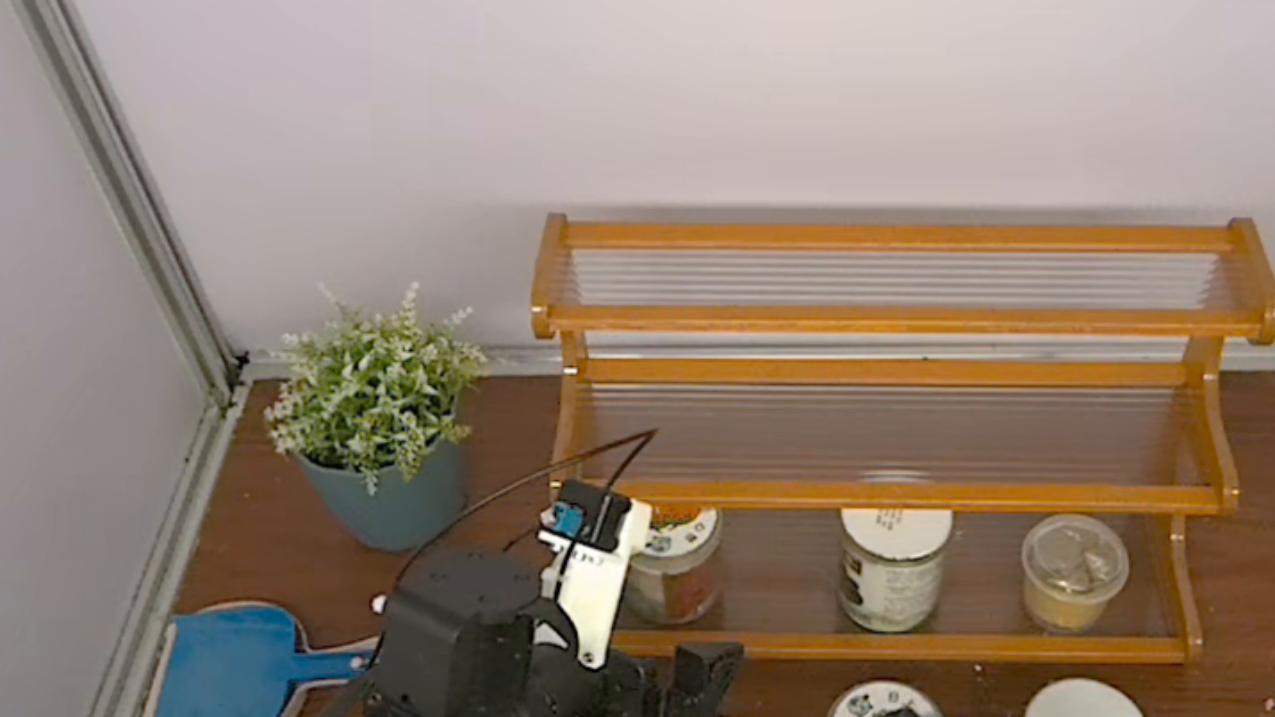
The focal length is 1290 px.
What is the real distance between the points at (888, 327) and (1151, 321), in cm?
17.1
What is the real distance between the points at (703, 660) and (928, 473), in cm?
35.9
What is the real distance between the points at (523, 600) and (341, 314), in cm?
53.6
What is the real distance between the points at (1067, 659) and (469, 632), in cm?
58.8
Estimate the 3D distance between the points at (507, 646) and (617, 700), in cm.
11.2
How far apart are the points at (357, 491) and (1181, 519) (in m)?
0.651
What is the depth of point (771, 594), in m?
1.063
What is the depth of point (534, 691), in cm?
64.9
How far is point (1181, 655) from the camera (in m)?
0.999
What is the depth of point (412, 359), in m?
0.988
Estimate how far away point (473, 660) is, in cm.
57.3
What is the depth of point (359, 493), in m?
0.991
